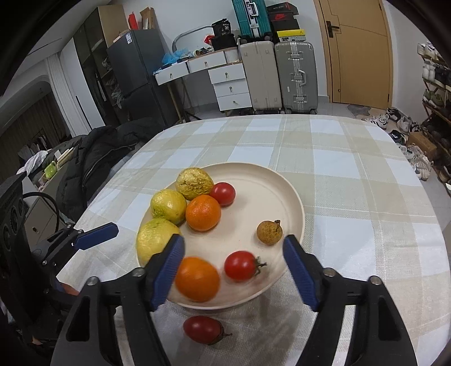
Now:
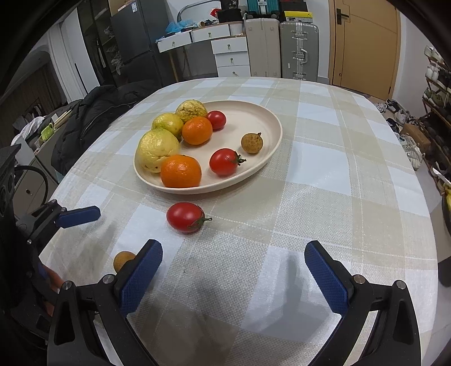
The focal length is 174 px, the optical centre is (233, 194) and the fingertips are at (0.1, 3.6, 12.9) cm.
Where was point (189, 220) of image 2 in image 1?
[209, 336]
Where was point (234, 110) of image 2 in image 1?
[244, 174]
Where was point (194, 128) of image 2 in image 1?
[199, 214]
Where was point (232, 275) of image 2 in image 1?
out of view
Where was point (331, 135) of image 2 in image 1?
[353, 197]
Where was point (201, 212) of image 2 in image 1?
[220, 328]
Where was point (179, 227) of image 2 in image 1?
[199, 341]
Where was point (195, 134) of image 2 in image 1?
[202, 222]
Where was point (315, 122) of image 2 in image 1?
[335, 179]
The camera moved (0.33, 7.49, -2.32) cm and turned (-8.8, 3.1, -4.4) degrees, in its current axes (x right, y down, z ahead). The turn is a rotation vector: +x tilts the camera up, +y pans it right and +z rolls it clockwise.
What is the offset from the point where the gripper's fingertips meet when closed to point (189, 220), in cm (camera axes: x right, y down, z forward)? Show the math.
In image 1: (209, 336)
Lens distortion: too large to triangulate
Estimated depth ≈ 13.7 cm
Right of the camera = (x - centre x) · depth / focal length = (189 - 233) · 13.7 / 174 = -3.5 cm
Down from the camera = (y - centre y) · depth / focal length = (220 - 194) · 13.7 / 174 = 2.0 cm
From the fingertips = (right, down, depth) - fingertips = (-3.5, 2.0, 13.7) - (0.1, 3.6, 12.9) = (-3.6, -1.6, 0.8) cm
If I closed now, would that point be between the fingertips? maybe
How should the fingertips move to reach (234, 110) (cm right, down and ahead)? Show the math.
In image 1: (244, 174)
Lens distortion: too large to triangulate
Estimated depth ≈ 26.7 cm
Right of the camera ≈ 0.2 cm
Down from the camera ≈ -14.1 cm
From the fingertips = (right, down, depth) - fingertips = (0.2, -14.1, 26.7) - (0.1, 3.6, 12.9) = (0.1, -17.7, 13.8) cm
If I closed now, would that point be between the fingertips? no
